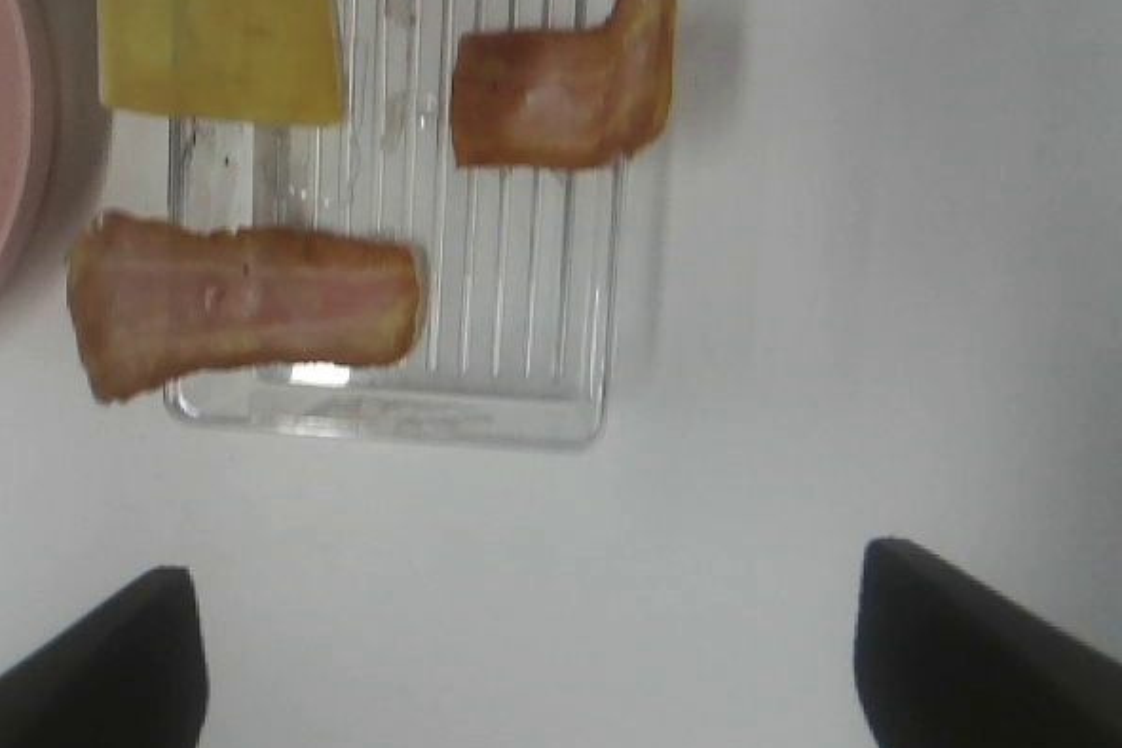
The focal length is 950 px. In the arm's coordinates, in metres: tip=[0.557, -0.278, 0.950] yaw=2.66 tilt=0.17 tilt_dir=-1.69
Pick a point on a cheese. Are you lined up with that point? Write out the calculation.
Cheese: at (224, 37)
Where the gripper would land: (538, 340)
Error right in the picture ≈ -0.093 m
Error up in the picture ≈ 0.094 m
Picture right, in the arm's axes = (cos(yaw), sin(yaw)) = (cos(2.66), sin(2.66)) = (-0.886, 0.463)
Picture up, in the arm's axes = (-sin(yaw), cos(yaw)) = (-0.463, -0.886)
Move = error right · picture right + error up · picture up = -0.093 · (-0.886, 0.463) + 0.094 · (-0.463, -0.886) = (0.039, -0.126) m
Goal = tip + move = (0.557, -0.278) + (0.039, -0.126) = (0.596, -0.404) m
Distance to move = √(0.039² + (-0.126)²) = 0.132 m
Lined up (within 0.02 m)? 0.132 ≥ 0.02, so no
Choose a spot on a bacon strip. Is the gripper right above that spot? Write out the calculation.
Bacon strip: at (169, 302)
Where the gripper would land: (538, 340)
Error right in the picture ≈ -0.102 m
Error up in the picture ≈ 0.019 m
Picture right, in the arm's axes = (cos(yaw), sin(yaw)) = (cos(2.66), sin(2.66)) = (-0.886, 0.463)
Picture up, in the arm's axes = (-sin(yaw), cos(yaw)) = (-0.463, -0.886)
Move = error right · picture right + error up · picture up = -0.102 · (-0.886, 0.463) + 0.019 · (-0.463, -0.886) = (0.082, -0.064) m
Goal = tip + move = (0.557, -0.278) + (0.082, -0.064) = (0.639, -0.342) m
Distance to move = √(0.082² + (-0.064)²) = 0.104 m
Lined up (within 0.02 m)? 0.104 ≥ 0.02, so no
